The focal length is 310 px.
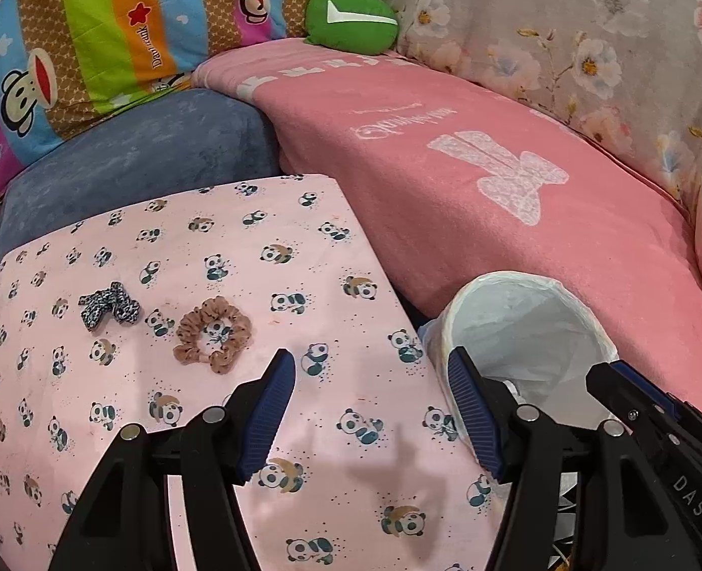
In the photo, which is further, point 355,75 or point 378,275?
point 355,75

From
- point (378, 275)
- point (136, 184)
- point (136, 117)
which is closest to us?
point (378, 275)

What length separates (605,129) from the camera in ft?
1.911

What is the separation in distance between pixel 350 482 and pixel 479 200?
36.0cm

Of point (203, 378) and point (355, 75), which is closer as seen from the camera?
point (203, 378)

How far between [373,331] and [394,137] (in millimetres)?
325

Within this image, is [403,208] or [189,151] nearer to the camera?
[403,208]

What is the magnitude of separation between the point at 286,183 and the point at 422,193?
195 millimetres

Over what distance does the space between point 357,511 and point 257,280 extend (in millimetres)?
239

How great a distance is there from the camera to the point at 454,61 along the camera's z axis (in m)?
0.827

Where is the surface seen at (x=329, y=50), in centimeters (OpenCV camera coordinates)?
(-8.8, -78.6, 82.8)

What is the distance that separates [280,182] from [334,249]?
156mm

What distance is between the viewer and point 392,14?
823 millimetres

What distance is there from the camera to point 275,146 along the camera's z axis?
688mm

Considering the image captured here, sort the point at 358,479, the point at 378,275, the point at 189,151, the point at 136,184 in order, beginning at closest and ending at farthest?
1. the point at 358,479
2. the point at 378,275
3. the point at 136,184
4. the point at 189,151

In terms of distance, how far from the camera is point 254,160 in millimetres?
677

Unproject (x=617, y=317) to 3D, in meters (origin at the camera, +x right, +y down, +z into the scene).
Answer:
(0.336, 0.046, 0.286)

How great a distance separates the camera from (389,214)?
479 millimetres

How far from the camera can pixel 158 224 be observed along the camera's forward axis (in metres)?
0.349

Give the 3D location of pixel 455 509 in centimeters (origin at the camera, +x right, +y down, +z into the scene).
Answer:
(8.0, 18.3, 19.3)

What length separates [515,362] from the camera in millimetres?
429

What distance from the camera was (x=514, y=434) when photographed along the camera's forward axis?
0.071 m

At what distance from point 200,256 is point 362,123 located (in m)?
0.338
